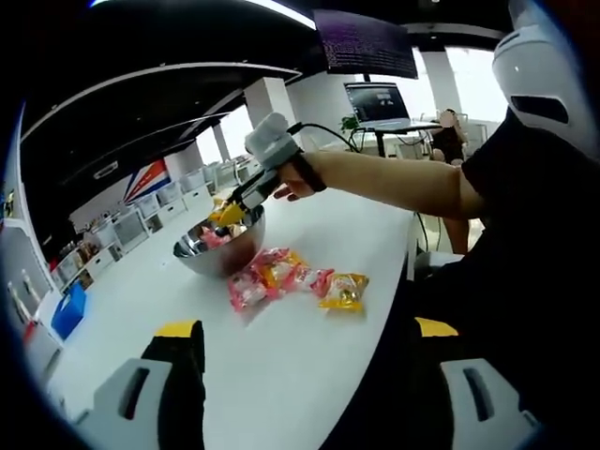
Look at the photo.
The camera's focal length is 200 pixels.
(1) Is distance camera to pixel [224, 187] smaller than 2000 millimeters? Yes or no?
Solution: No.
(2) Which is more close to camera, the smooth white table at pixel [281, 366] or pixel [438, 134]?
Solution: The smooth white table at pixel [281, 366] is in front.
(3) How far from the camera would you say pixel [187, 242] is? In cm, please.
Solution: Depth: 36.8 centimeters.
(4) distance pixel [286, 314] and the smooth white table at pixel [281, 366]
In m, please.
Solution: Roughly 0.076 meters in a straight line.
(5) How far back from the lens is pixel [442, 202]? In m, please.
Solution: It's 0.276 meters away.
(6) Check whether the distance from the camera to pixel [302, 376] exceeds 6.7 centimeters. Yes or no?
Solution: Yes.
